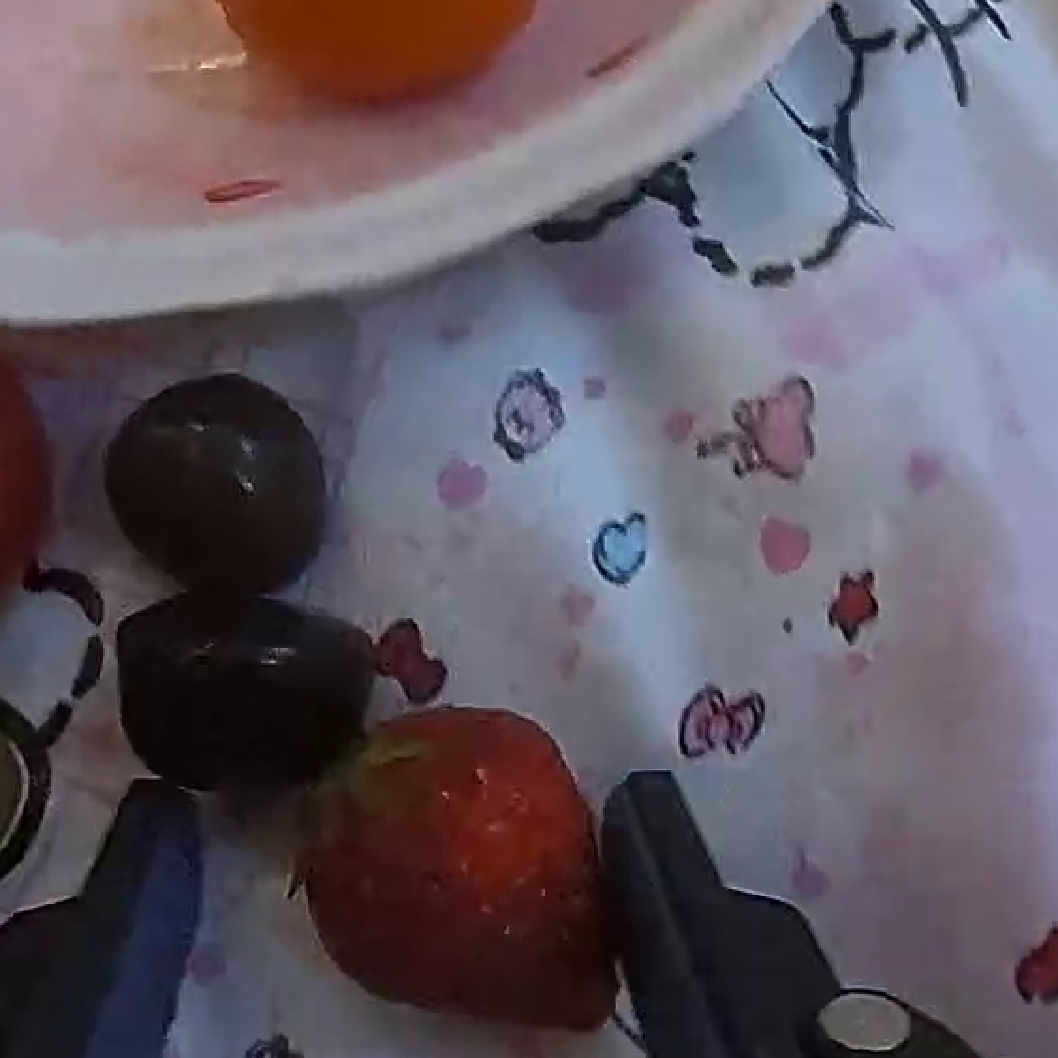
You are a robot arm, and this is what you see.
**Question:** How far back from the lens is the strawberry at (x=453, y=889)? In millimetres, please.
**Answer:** From the viewpoint of this photo, the strawberry at (x=453, y=889) is 102 millimetres away.

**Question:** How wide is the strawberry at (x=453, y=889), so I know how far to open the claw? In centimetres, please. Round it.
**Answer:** To fit around the strawberry at (x=453, y=889), the fingers should spread 3 centimetres.

